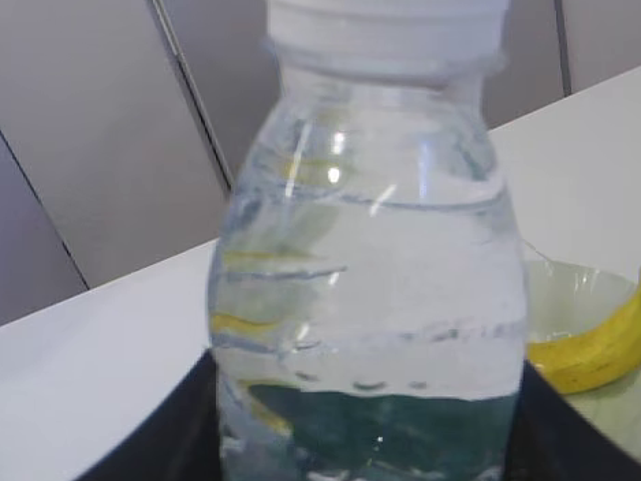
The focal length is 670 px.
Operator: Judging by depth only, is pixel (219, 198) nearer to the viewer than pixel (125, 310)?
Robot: No.
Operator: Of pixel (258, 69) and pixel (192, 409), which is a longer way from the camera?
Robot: Pixel (258, 69).
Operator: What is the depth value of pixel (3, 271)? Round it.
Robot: ~1.4 m.
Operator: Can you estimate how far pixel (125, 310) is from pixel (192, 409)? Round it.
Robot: ~0.8 m.
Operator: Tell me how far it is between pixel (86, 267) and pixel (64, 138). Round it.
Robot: ~0.3 m.
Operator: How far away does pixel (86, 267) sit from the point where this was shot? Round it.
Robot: ~1.5 m.
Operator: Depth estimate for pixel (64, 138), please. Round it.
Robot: ~1.4 m.
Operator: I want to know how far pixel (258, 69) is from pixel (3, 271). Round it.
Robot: ~0.7 m.
